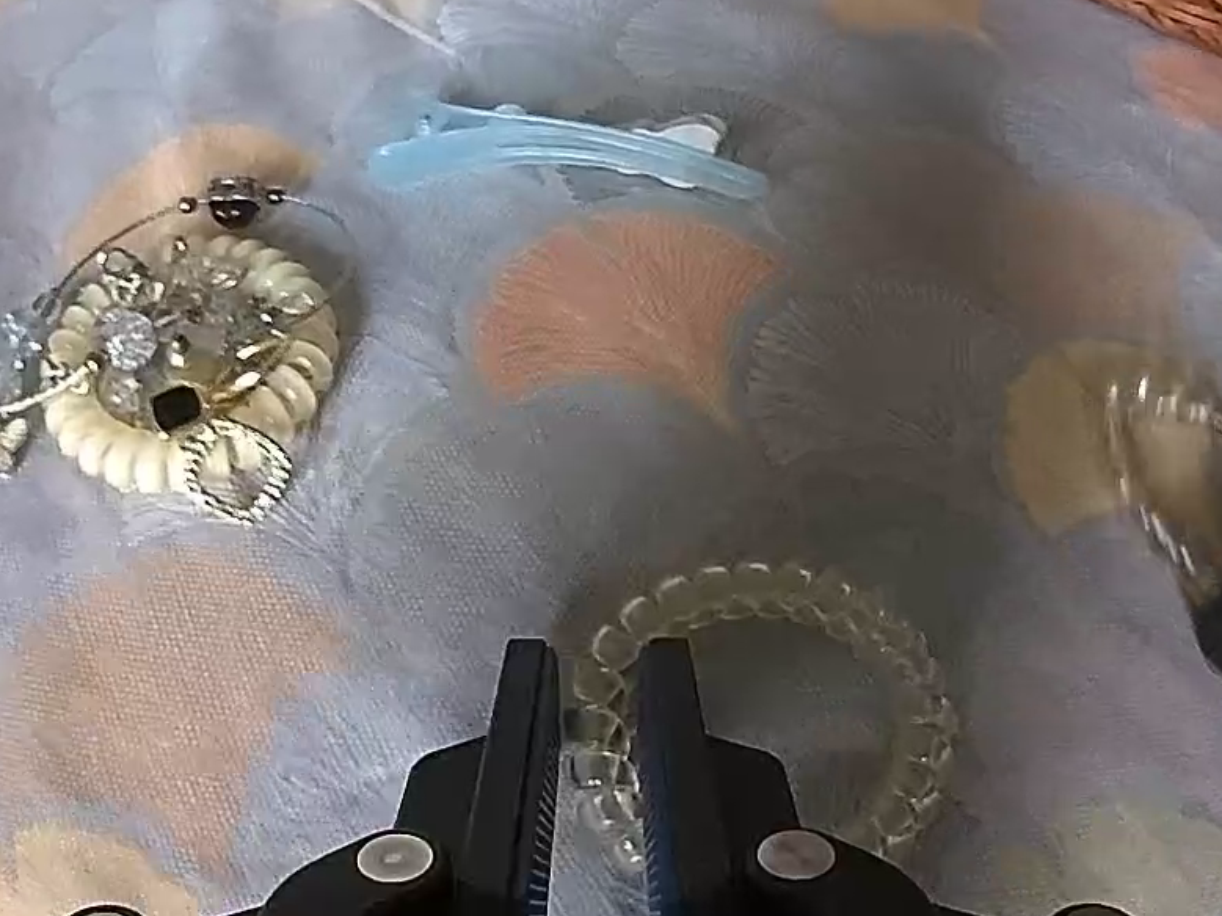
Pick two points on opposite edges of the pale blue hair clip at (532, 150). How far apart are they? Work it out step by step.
True span ≈ 6.9 cm
Edges: (382, 146), (728, 157)
Span in the image = √((728 − 382)² + (157 − 146)²) = 346 px
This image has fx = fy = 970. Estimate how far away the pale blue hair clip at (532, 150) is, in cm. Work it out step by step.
Distance = focal length × true span ÷ span in the image = 970 × 6.9 ÷ 346 = 19.3 cm
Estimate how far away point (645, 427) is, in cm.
15.5
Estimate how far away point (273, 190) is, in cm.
18.1
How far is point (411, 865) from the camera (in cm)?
7.6
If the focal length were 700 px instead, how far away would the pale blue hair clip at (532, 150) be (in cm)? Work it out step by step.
Distance = focal length × true span ÷ span in the image = 700 × 6.9 ÷ 346 = 14.0 cm
